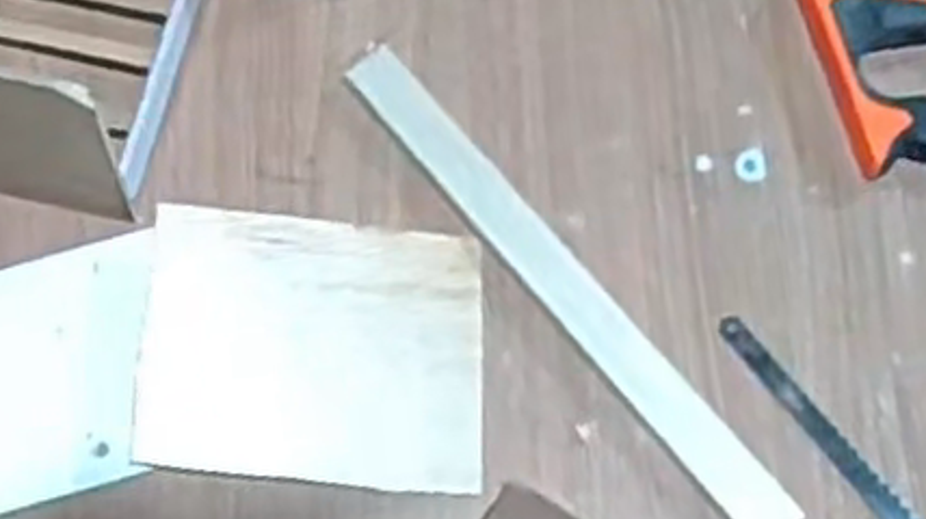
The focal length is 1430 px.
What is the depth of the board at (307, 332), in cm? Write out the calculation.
Edges: (139, 350), (483, 350)
Real size ≈ 16.8 cm
Size in pixels = 483 - 139 = 344 px
Distance = focal length * real size / size in pixels = 1430 * 16.8 / 344 = 69.8 cm
